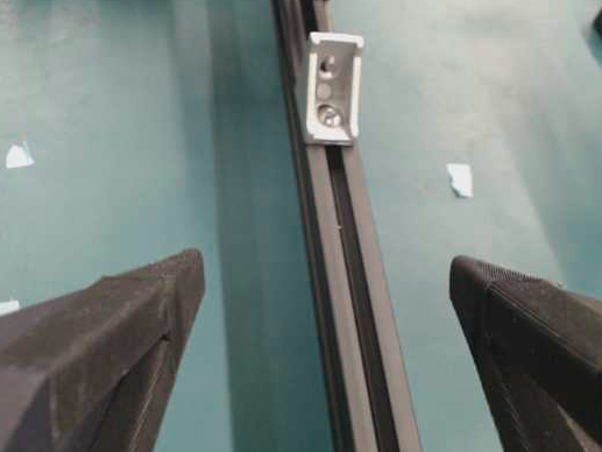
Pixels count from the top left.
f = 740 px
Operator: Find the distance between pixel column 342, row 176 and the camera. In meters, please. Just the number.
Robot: 0.260
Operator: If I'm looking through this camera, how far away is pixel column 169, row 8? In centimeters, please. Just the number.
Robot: 34.8
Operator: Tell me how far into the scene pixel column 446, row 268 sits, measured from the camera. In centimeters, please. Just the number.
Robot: 28.6
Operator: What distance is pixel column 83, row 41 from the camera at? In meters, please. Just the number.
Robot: 0.324
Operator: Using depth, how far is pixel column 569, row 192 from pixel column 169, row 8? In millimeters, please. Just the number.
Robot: 201
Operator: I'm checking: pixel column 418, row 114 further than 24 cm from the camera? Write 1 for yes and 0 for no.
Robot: 1
